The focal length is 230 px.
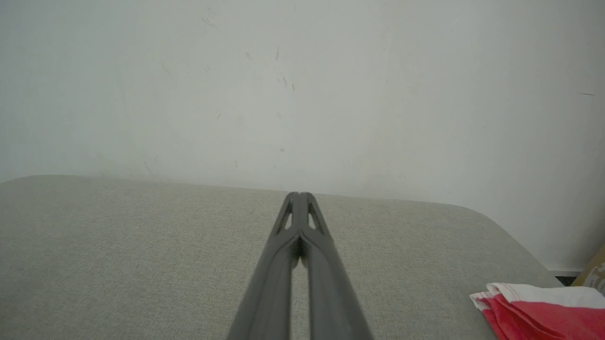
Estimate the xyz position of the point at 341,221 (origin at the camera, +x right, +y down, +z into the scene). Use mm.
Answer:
(67, 86, 379)

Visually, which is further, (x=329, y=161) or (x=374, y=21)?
(x=329, y=161)

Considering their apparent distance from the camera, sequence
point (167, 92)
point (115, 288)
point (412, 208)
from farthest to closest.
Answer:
1. point (167, 92)
2. point (412, 208)
3. point (115, 288)

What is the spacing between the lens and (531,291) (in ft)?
0.740

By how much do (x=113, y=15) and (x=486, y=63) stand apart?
0.801m

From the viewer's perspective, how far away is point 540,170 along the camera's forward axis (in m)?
0.550

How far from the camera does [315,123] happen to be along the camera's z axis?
557mm

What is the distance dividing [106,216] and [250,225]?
23.1cm

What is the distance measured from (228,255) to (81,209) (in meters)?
0.287

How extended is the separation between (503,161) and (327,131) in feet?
1.420

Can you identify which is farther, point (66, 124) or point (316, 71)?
point (66, 124)

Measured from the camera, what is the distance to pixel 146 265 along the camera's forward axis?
0.274m

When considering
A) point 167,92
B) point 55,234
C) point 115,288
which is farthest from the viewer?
point 167,92

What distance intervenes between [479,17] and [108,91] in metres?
0.844

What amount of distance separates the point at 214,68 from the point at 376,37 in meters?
0.353

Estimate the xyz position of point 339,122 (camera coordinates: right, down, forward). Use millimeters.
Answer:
(91, -109, 550)

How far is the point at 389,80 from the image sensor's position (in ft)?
1.640

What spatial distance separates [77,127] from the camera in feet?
2.052

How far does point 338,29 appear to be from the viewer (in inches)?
18.33

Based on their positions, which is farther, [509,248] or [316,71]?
[316,71]

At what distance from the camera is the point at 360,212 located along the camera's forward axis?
41.4 cm

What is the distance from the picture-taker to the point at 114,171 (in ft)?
2.226

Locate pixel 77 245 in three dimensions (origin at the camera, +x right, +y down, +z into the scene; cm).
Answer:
(-29.3, 10.1, 29.6)
